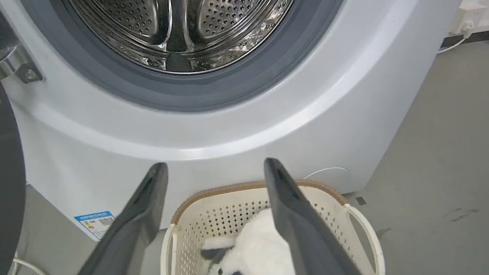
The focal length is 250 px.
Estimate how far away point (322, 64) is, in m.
0.325
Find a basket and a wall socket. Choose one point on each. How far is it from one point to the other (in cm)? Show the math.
Basket: at (218, 210), depth ≈ 48.1 cm
Wall socket: at (471, 10), depth ≈ 80.5 cm
Gap in the image plane ≈ 108.1 cm
Depth gap = 80.5 − 48.1 = 32.4 cm
Distance = √(gap in the image plane² + depth gap²) = √(108.1² + 32.4²) = 112.9 cm
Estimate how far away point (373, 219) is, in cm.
52.9
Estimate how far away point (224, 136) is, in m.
0.391
